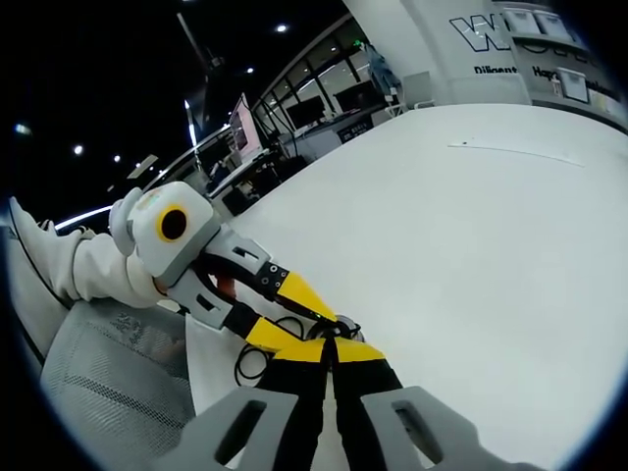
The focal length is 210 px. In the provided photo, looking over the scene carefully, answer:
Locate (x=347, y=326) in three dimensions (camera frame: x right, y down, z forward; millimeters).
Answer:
(17, 58, 133)

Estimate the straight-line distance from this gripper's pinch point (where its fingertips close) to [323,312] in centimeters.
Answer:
1.8

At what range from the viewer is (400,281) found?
0.542ft

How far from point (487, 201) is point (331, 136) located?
6.844 feet

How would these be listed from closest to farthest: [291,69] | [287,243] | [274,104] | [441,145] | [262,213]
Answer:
[287,243] → [441,145] → [262,213] → [291,69] → [274,104]

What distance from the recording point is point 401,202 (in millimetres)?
254

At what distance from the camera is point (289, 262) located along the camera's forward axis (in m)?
0.27

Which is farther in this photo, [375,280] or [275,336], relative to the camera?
[375,280]

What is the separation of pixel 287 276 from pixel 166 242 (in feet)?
0.32

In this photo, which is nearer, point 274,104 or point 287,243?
point 287,243

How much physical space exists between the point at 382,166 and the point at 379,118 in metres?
2.09

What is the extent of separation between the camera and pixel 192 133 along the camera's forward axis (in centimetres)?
367.7

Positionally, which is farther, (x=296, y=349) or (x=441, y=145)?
(x=441, y=145)

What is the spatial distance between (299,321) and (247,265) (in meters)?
0.07

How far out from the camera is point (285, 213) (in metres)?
0.42

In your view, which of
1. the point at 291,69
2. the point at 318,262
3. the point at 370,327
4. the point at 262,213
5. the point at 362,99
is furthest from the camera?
the point at 291,69

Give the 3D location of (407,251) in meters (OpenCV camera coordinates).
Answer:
(0.081, 0.010, 0.186)

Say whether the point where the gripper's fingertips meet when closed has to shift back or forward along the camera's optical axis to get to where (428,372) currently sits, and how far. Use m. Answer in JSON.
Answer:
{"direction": "back", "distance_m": 0.028}

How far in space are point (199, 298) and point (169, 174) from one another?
5.51 meters

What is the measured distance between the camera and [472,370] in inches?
3.22

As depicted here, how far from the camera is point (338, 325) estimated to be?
136 mm

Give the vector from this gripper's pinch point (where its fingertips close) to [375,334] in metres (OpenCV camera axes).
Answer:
(0.035, 0.006, 0.014)

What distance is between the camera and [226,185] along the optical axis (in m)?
0.64

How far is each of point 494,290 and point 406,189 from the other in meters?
0.20

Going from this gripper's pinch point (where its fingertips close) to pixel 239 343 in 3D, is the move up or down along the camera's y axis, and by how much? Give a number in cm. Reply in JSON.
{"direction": "down", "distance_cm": 4.8}

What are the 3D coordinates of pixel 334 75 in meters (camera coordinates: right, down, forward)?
(0.208, -3.083, 2.943)

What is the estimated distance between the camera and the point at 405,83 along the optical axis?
63.67 inches
